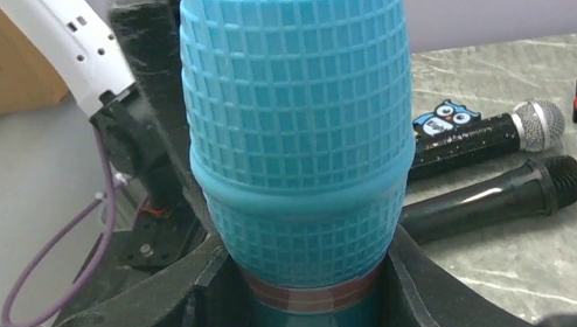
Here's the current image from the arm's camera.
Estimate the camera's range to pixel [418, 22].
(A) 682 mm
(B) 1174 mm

A

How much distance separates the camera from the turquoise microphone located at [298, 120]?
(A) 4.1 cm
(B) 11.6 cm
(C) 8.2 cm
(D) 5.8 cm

C

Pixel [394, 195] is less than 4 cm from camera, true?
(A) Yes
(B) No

B

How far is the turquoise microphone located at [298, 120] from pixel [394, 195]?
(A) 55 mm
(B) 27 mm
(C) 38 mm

B

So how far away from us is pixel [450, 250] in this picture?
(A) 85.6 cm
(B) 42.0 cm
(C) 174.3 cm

B

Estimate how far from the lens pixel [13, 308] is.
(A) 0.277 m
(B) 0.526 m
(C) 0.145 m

B

